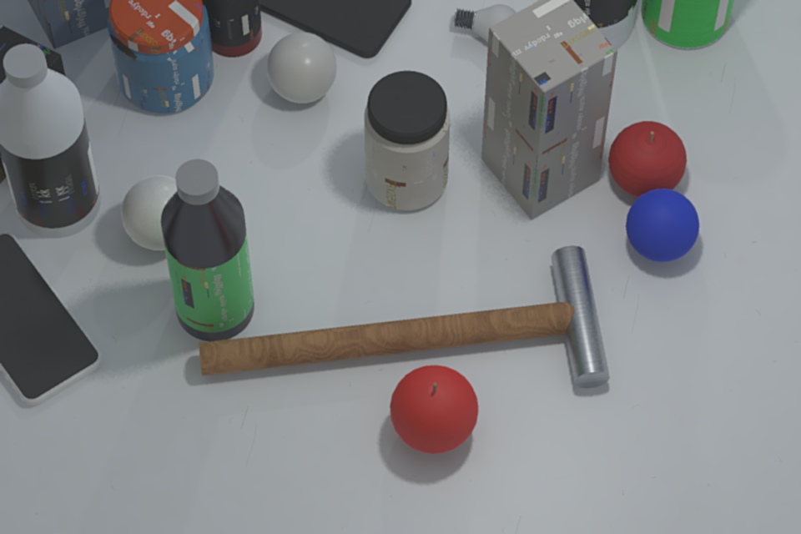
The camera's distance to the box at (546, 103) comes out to 167 cm.
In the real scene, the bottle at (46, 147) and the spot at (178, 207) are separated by 13 cm, point to point.
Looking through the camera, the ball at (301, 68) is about 182 cm away.
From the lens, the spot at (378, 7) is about 190 cm away.
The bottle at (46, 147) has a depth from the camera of 169 cm.
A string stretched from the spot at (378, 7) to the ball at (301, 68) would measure 12 cm.
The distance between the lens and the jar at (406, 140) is 172 cm.
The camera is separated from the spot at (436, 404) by 166 cm.
